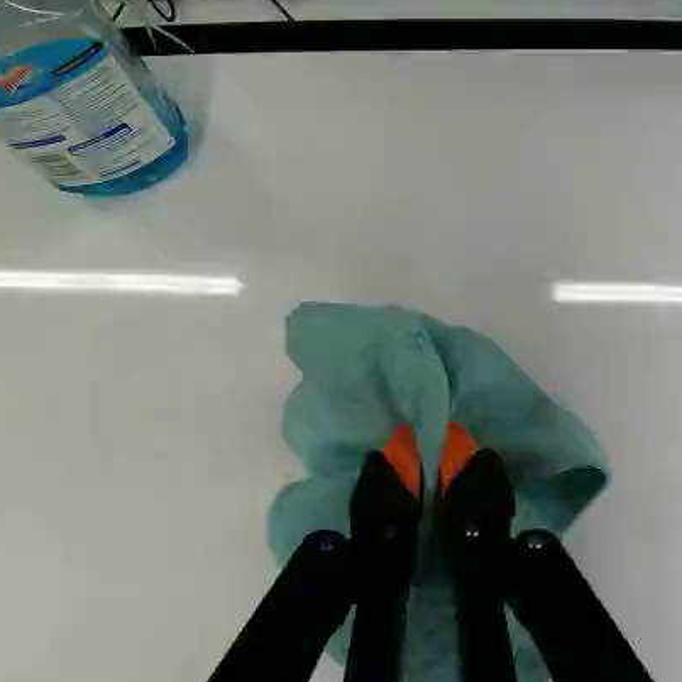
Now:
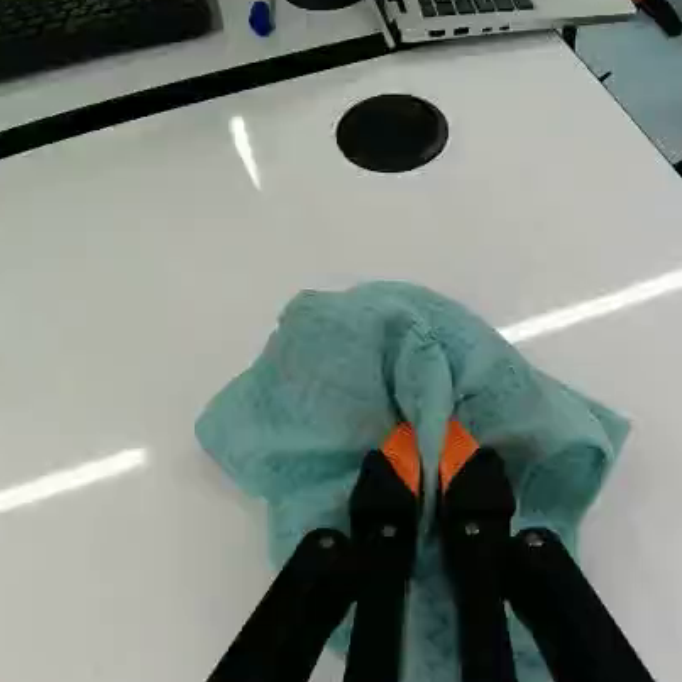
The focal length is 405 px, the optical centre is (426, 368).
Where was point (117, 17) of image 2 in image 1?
out of view
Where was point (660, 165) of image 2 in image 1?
out of view
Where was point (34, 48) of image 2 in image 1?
out of view
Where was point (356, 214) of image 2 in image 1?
out of view
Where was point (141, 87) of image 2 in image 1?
[580, 14]
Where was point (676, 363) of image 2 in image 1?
out of view
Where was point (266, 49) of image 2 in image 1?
out of view
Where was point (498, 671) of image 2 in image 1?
on the gripper
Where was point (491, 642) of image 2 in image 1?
on the gripper
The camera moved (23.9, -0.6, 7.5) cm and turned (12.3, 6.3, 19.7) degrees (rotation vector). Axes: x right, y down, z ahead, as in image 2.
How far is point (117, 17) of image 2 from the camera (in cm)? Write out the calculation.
Match in image 1: out of view, so can't triangulate
Depth by eye ~ 33.9 cm
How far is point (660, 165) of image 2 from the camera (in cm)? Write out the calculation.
Match in image 1: out of view, so can't triangulate
Depth by eye ~ 30.9 cm
